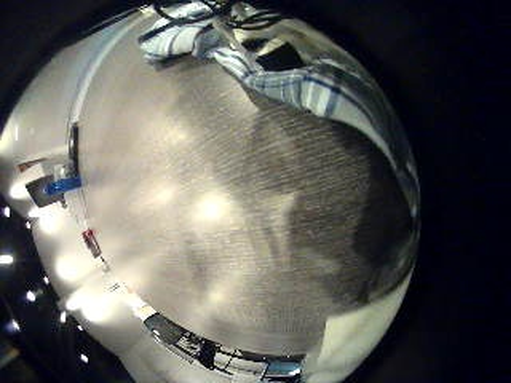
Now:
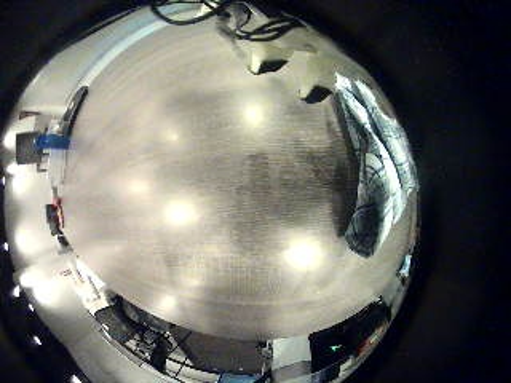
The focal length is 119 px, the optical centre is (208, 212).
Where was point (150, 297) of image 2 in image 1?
[182, 319]
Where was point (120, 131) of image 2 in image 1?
[106, 170]
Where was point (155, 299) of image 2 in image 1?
[186, 321]
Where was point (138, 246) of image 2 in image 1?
[157, 281]
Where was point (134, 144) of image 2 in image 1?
[118, 184]
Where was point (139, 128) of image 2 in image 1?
[116, 165]
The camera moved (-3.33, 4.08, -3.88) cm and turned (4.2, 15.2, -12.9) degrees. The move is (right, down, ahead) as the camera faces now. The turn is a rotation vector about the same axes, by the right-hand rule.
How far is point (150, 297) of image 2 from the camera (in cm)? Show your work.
Same point in image 1: (182, 319)
Lens distortion: too large to triangulate
Estimated depth ≈ 17.8 cm
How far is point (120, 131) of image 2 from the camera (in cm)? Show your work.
Same point in image 1: (106, 170)
Lens distortion: too large to triangulate
Estimated depth ≈ 14.9 cm
